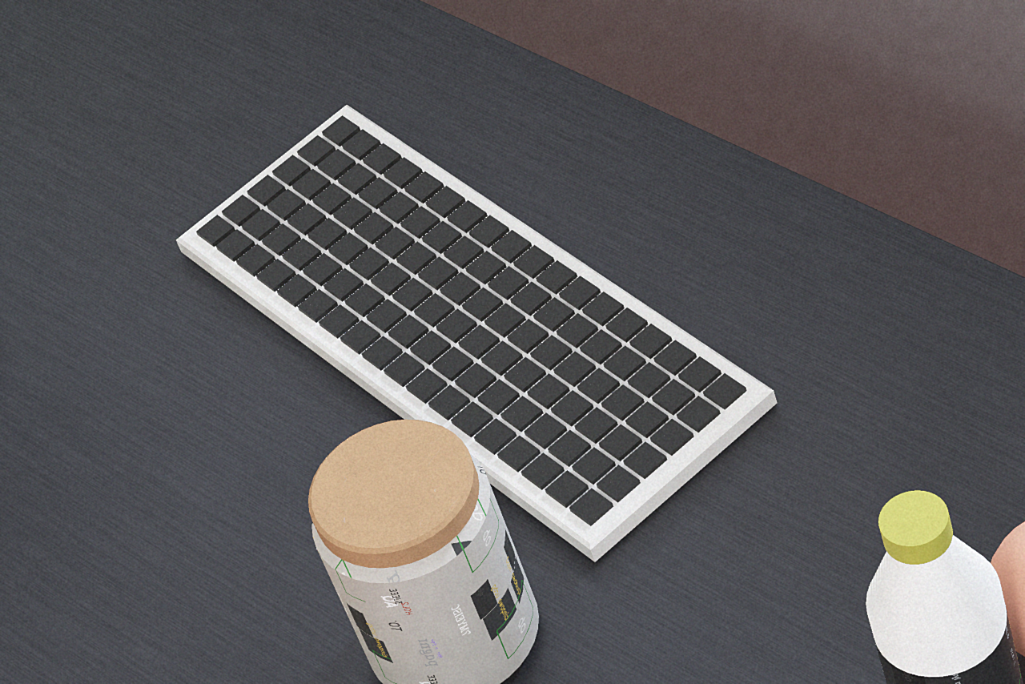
- Is the keyboard at 478,329 more than 1 m from where the picture was taken? Yes or no?
= Yes
- When you look at this picture and think about how far things are from the camera, which would you say is nearer, point 38,203 or the bottle at 937,602?
= bottle at 937,602
- How far is it from the keyboard at 478,329 over to the jar at 422,557? (in m) Leave out the unit.
= 0.25
- I'd like to know which is nearer the camera: point 162,450 or point 448,533.
= point 448,533
- How far does the camera sit from point 524,389? (in m) Leave out the unit.
= 1.79
